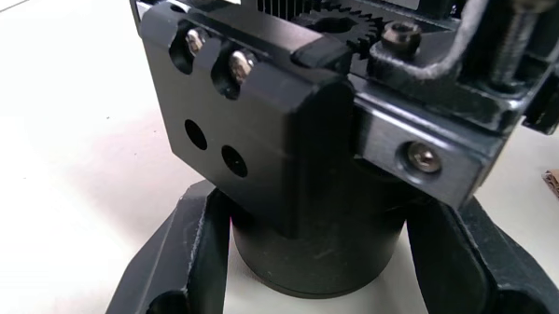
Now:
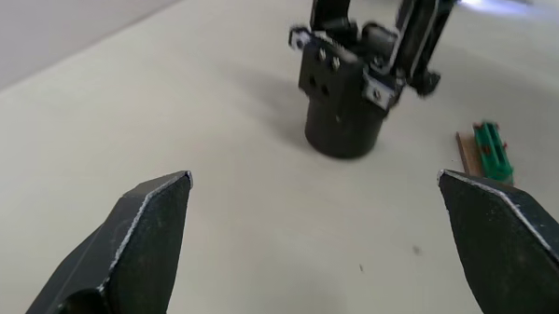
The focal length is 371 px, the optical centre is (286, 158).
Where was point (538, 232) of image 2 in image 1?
on the gripper
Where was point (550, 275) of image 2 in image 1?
on the gripper
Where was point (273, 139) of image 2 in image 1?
hidden
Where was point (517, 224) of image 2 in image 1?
on the gripper
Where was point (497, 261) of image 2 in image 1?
on the gripper
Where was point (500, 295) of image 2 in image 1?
on the gripper
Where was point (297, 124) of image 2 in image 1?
hidden
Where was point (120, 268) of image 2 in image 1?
on the gripper
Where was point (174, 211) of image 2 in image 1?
on the gripper
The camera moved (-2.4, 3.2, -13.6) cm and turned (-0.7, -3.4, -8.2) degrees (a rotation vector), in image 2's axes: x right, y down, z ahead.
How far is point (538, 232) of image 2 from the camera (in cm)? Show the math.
In image 1: it moves with the camera, so can't triangulate
Depth ~ 6.5 cm
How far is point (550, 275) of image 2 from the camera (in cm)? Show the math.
In image 1: it moves with the camera, so can't triangulate
Depth ~ 6.1 cm
